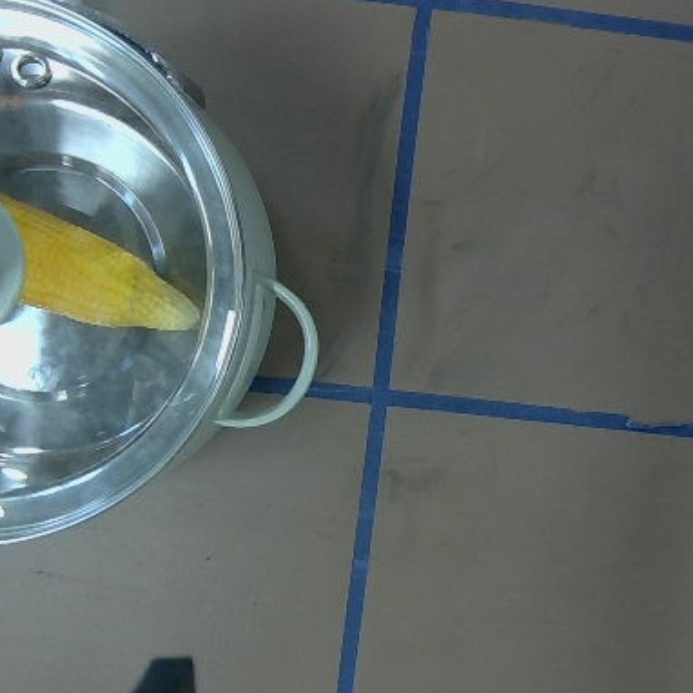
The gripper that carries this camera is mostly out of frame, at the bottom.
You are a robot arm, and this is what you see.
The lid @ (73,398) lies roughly 32.2 centimeters from the fingertips.
